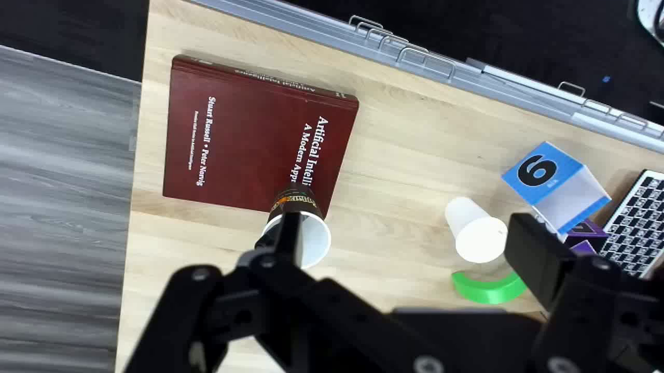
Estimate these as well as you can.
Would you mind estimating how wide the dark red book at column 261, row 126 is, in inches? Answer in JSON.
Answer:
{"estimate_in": 9.4}
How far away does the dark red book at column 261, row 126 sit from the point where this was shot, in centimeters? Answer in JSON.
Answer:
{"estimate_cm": 51.4}
